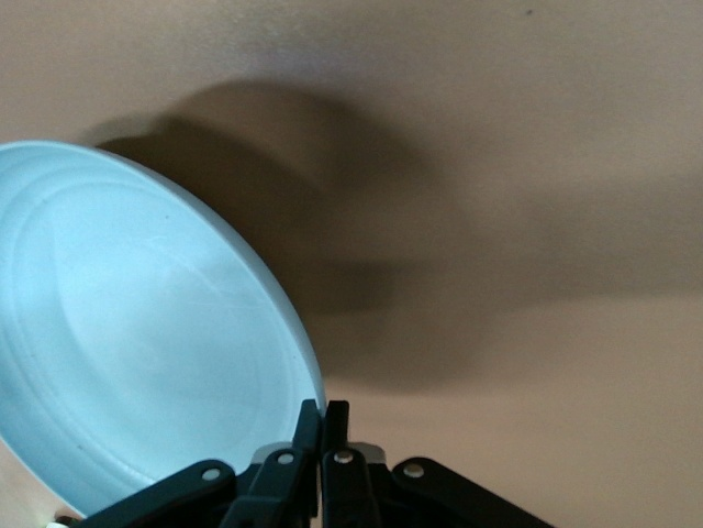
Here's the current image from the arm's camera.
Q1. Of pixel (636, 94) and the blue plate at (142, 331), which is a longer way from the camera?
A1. It's the blue plate at (142, 331).

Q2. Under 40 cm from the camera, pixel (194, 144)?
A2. yes

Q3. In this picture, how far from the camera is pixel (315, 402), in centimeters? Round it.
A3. Estimated at 15 cm.

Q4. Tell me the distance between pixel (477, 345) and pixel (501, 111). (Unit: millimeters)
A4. Best guess: 122 mm.

